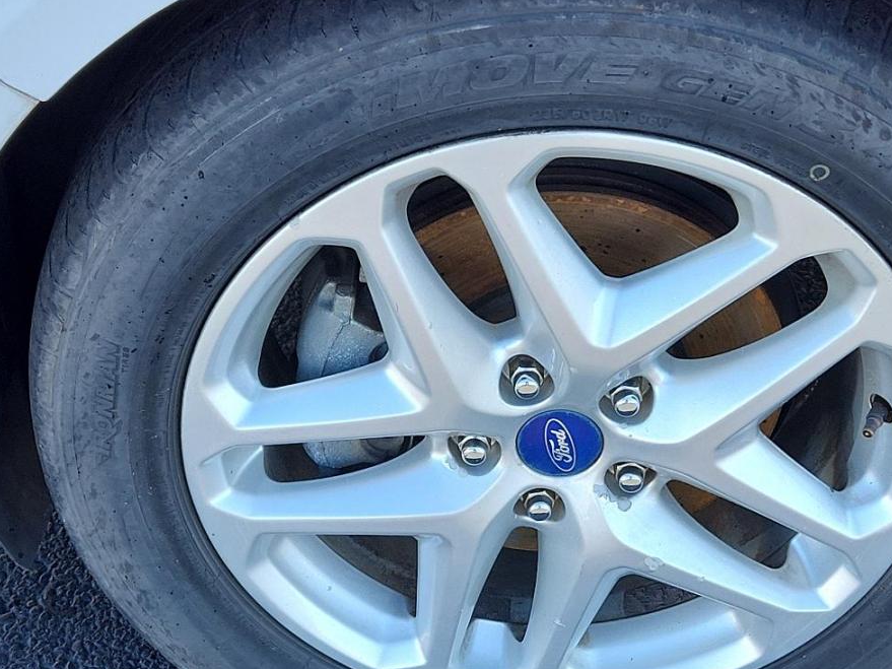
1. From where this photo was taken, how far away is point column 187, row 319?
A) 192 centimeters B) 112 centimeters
B) 112 centimeters
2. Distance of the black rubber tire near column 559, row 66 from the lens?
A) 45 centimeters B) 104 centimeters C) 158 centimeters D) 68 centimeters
B) 104 centimeters
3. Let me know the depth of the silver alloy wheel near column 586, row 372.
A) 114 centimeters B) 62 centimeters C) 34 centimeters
A) 114 centimeters
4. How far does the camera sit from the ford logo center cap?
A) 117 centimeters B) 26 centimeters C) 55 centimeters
A) 117 centimeters
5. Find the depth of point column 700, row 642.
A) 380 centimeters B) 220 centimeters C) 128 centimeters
C) 128 centimeters
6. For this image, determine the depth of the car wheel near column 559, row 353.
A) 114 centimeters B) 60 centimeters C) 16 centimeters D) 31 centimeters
A) 114 centimeters
